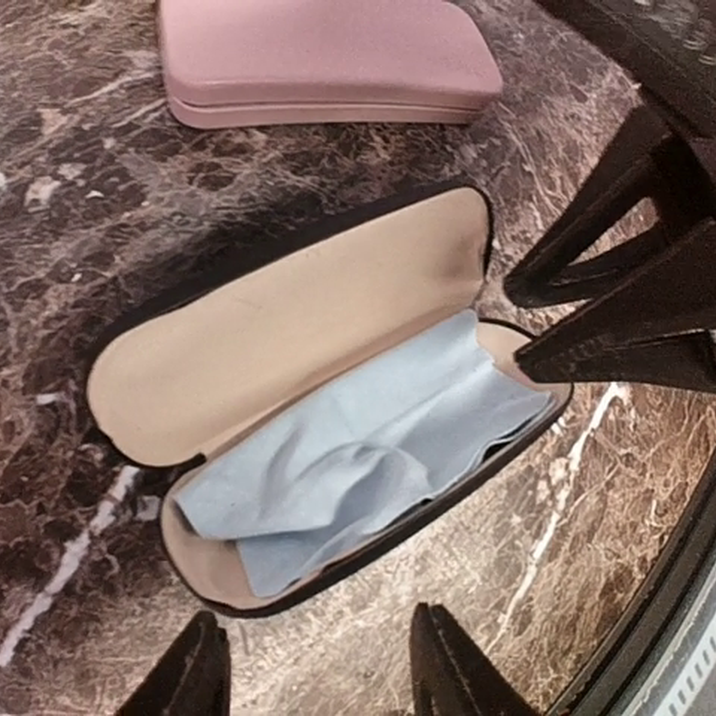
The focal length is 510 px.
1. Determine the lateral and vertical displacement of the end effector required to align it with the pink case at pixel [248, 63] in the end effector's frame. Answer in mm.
left 28, then up 122
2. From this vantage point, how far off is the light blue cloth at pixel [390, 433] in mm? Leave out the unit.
177
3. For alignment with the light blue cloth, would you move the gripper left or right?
right
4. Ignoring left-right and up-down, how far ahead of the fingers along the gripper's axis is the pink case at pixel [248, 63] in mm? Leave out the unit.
150
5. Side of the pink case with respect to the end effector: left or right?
left
